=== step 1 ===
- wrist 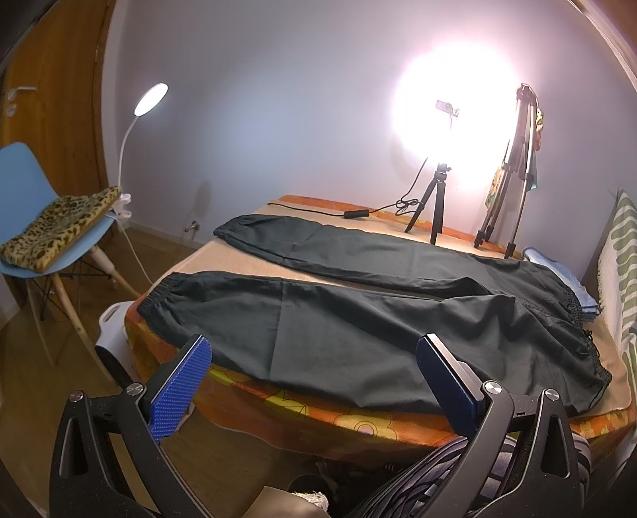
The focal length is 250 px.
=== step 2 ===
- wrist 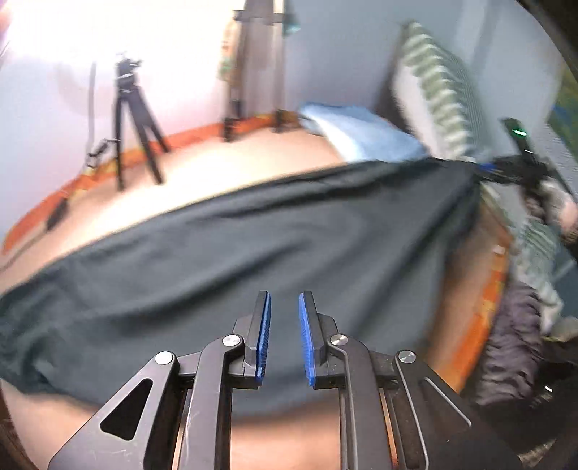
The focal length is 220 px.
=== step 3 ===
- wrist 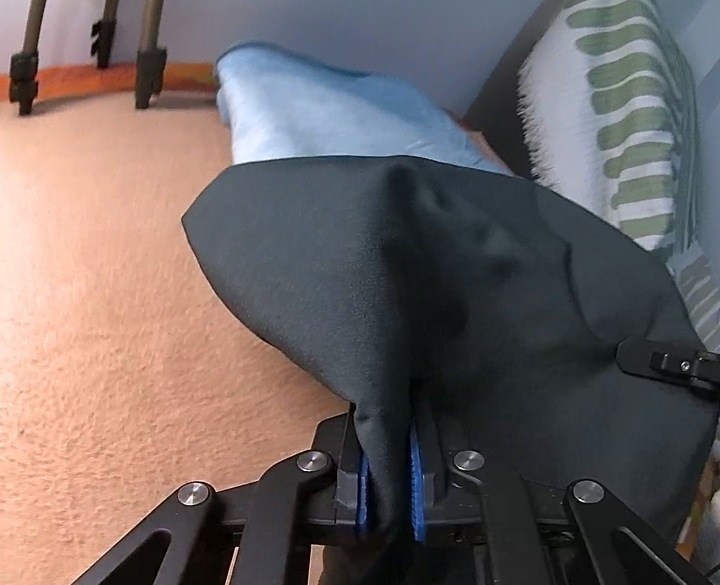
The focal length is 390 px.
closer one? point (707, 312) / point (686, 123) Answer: Point (686, 123) is nearer.
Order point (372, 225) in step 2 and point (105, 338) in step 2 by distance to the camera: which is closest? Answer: Pretty sure it's point (105, 338) in step 2.
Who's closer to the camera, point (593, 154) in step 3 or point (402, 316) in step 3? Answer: Point (402, 316) in step 3 is closest.
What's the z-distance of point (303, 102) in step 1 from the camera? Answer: Close to 0.640 meters.
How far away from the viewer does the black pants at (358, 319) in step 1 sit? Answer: It's roughly 0.333 meters from the lens.
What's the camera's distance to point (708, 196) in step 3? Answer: Its depth is about 0.674 meters.
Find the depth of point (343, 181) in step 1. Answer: 0.736 meters or so.
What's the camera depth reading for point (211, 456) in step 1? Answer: Point (211, 456) in step 1 sits about 0.437 meters away.
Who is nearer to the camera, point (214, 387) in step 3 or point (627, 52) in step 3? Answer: Going with point (214, 387) in step 3.
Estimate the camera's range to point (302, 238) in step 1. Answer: 0.533 meters or so.
